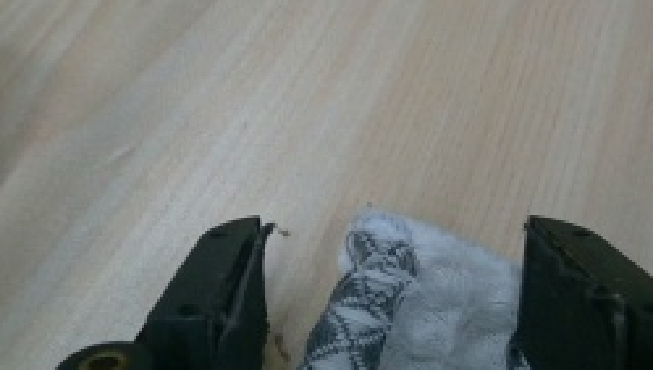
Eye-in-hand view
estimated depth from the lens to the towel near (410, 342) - 10.6 cm.
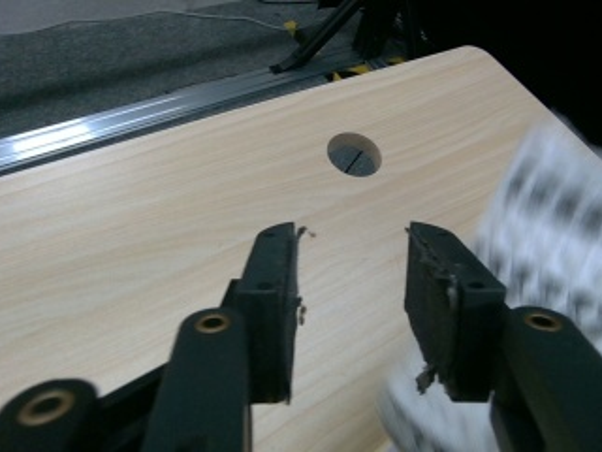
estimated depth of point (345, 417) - 24.6 cm.
